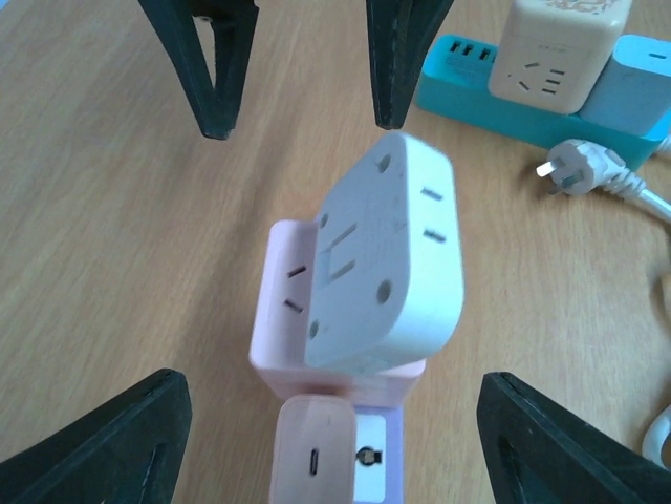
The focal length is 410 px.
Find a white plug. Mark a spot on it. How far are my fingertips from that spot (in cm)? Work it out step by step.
Where the fingertips would meet: at (334, 394), depth ≈ 9.5 cm
White plug: at (388, 280), depth ≈ 9.9 cm
Ahead = object depth - fingertip depth = 9.9 - 9.5 = 0.4 cm
Right of the fingertips ≈ 1.3 cm
Down from the fingertips ≈ -2.6 cm
Distance = sqrt(ahead^2 + right^2 + down^2) = sqrt(0.4^2 + 1.3^2 + (-2.6)^2) = 2.9 cm
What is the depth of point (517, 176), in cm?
27.5
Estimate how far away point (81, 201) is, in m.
0.289
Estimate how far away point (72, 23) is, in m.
0.390
